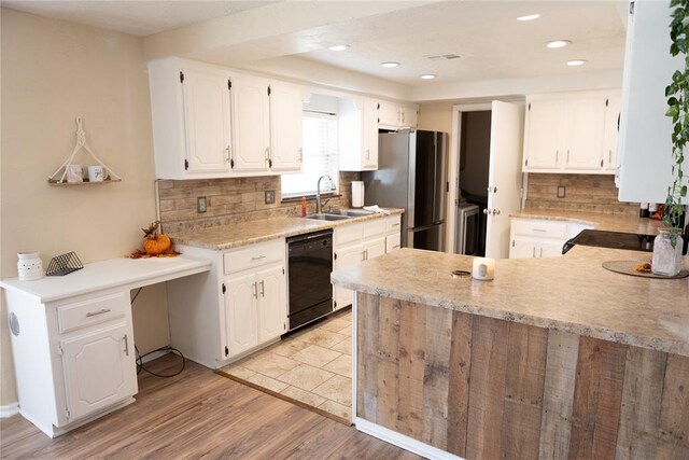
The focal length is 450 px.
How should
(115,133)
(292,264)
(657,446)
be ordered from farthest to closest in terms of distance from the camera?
1. (292,264)
2. (115,133)
3. (657,446)

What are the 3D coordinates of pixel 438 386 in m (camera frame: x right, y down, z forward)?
(0.44, 0.73, 2.14)

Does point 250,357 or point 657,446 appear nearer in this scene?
point 657,446

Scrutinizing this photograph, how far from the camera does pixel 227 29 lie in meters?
2.65

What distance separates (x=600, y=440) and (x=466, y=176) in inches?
187

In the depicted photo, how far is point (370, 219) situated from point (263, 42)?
2207 mm

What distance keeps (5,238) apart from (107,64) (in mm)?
1246

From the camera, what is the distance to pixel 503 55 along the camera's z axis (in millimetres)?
3645

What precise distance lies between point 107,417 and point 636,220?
462cm

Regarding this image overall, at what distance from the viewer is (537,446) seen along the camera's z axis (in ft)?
6.28

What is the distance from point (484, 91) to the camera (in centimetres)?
484

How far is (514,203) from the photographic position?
4918mm

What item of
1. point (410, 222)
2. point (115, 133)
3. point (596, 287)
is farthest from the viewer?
point (410, 222)

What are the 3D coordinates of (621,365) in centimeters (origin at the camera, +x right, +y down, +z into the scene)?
(104, 51, 171)

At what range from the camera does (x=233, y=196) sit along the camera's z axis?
3826mm

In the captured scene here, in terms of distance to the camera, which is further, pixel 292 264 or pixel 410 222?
pixel 410 222

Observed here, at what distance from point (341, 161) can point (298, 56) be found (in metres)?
1.35

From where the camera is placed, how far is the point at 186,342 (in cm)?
337

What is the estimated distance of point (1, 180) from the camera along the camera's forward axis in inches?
99.5

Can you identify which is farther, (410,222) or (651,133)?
(410,222)

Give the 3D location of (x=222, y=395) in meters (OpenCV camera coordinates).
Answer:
(-0.77, 1.04, 2.86)

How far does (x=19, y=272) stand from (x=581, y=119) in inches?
186

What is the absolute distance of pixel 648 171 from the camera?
5.78 ft
